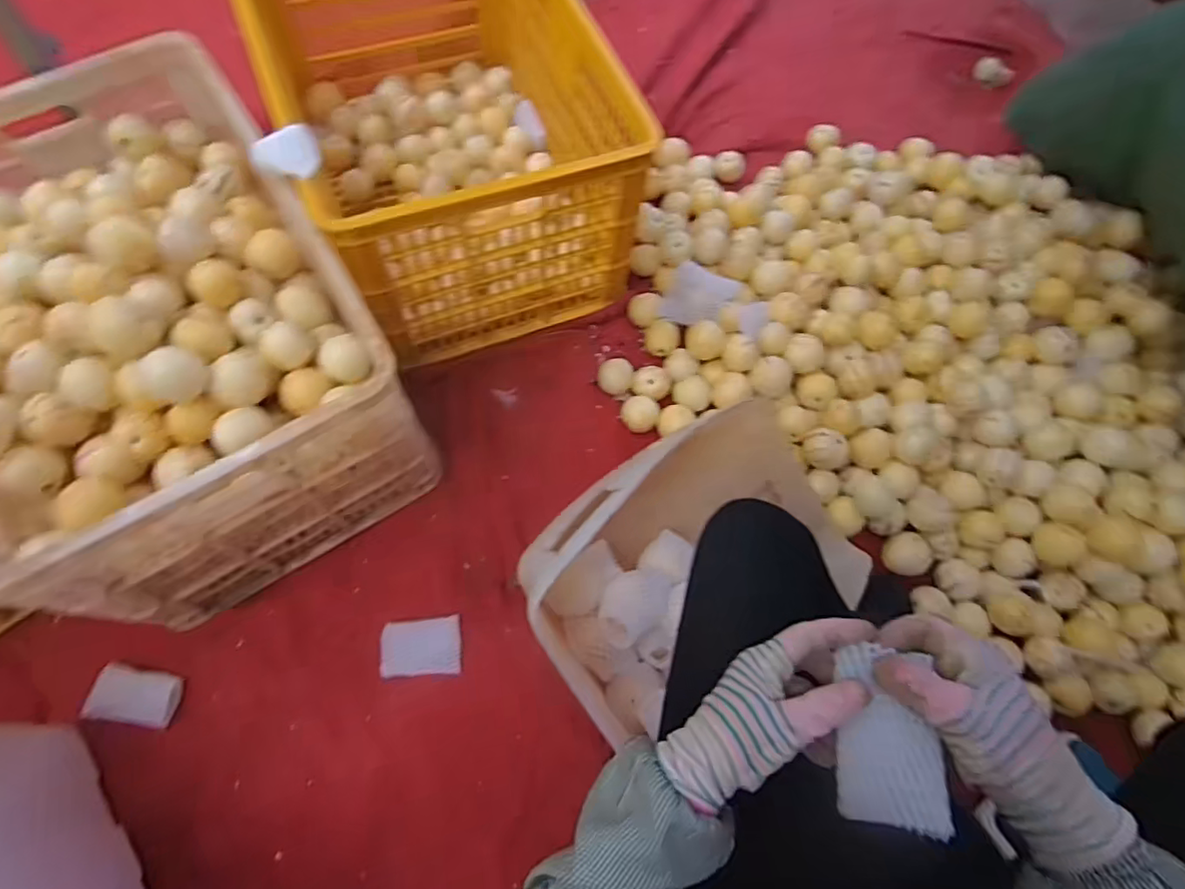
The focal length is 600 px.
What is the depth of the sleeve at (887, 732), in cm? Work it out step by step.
Edge pixels: (888, 648), (896, 827)
True size ~ 10.9 cm
Size in the image = sqrt((896 - 888)**2 + (827 - 648)**2) = 179 px
Depth = focal length * true size / size in the image = 600 * 10.9 / 179 = 36.5 cm
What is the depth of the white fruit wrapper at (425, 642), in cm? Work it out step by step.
Edge pixels: (379, 646), (462, 646)
True size ~ 10.8 cm
Size in the image = 462 - 379 = 83 px
Depth = focal length * true size / size in the image = 600 * 10.8 / 83 = 78.1 cm
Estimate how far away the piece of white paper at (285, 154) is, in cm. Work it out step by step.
Edge pixels: (250, 152), (320, 152)
True size ~ 7.6 cm
Size in the image = 320 - 250 = 70 px
Depth = focal length * true size / size in the image = 600 * 7.6 / 70 = 65.1 cm
